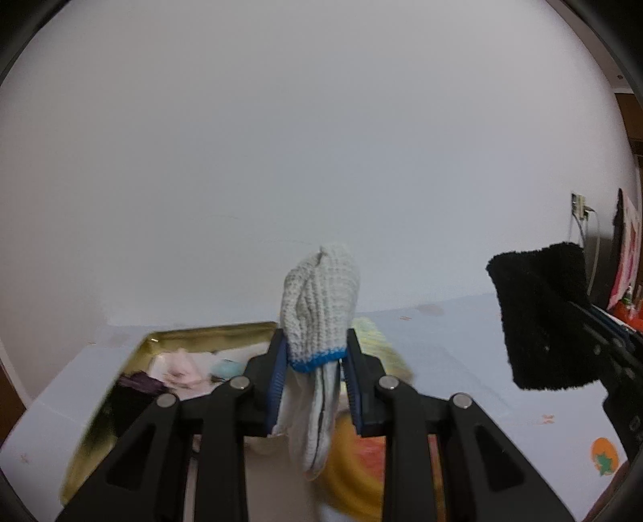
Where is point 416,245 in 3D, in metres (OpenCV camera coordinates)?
(0.187, -0.054, 0.437)

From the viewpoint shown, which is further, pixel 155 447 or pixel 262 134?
pixel 262 134

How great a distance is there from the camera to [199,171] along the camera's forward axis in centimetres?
34.3

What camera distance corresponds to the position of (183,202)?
0.355m

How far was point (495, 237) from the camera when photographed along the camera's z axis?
1.495ft

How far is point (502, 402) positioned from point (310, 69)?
0.541 m

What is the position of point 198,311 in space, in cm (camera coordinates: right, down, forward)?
(-21.6, 6.6, 41.9)

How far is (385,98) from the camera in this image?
0.335 meters

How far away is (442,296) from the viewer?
0.483 metres

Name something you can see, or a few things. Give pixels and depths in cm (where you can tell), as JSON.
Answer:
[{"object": "gold metal tin", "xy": [169, 337], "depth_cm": 31.3}, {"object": "black sock", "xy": [537, 313]}, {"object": "white knit glove", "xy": [317, 305], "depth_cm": 11.3}]

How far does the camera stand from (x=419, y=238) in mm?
433

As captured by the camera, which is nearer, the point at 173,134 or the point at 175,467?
the point at 175,467

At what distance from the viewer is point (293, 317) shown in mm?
116

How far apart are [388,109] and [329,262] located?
0.374 meters

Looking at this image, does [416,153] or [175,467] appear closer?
[175,467]

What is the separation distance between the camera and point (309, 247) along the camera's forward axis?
412 millimetres

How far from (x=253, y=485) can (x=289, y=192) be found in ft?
1.250

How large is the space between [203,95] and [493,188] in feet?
1.918
